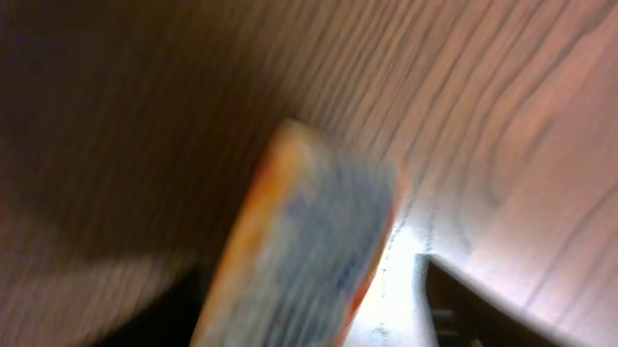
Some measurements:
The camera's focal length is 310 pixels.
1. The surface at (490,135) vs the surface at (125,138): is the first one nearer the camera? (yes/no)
no
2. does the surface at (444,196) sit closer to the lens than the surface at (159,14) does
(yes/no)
no
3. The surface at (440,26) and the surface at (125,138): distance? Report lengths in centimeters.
11.4
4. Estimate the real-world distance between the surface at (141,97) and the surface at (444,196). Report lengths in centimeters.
11.8
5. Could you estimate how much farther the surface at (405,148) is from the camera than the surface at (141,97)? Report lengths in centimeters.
2.6
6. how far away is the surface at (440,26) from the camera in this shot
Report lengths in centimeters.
11.2
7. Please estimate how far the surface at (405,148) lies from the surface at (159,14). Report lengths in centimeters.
9.4
